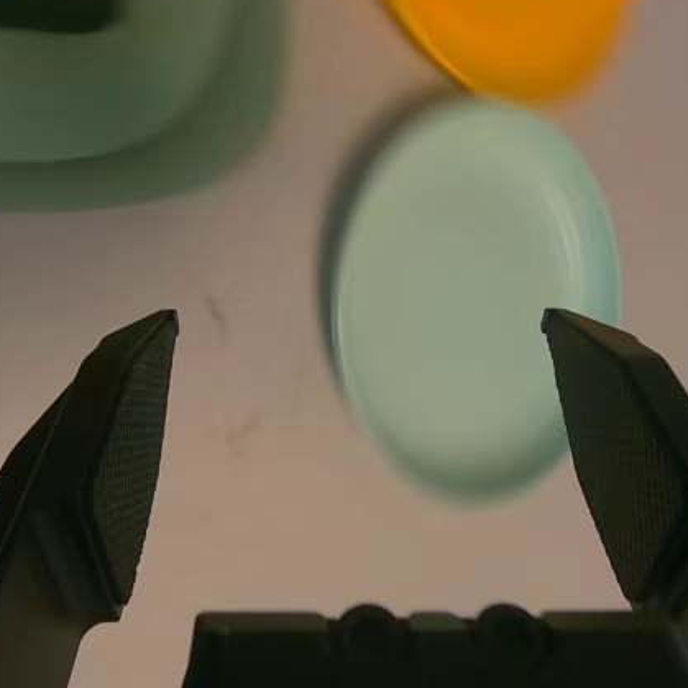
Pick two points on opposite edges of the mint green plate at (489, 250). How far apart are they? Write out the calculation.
Physical size ≈ 18.3 cm
Endpoints: (403, 468), (541, 121)
Apparent size = √((541 − 403)² + (468 − 121)²) = 373 px
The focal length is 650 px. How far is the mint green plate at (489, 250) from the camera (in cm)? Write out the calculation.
Distance = focal length × physical size / apparent size = 650 × 18.3 / 373 = 31.9 cm
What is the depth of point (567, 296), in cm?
35.4
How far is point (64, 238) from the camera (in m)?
0.231
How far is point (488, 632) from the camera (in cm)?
6.3
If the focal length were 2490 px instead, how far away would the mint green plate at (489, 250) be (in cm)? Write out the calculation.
Distance = focal length × physical size / apparent size = 2490 × 18.3 / 373 = 122.2 cm
